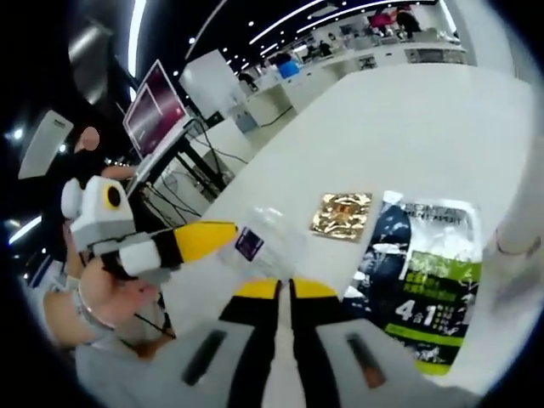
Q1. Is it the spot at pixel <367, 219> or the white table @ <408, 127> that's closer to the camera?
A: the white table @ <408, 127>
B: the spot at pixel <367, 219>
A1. B

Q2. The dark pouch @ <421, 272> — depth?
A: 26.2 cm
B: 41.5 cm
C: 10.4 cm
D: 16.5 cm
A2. C

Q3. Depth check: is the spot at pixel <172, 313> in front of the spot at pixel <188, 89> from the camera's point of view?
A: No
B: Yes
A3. B

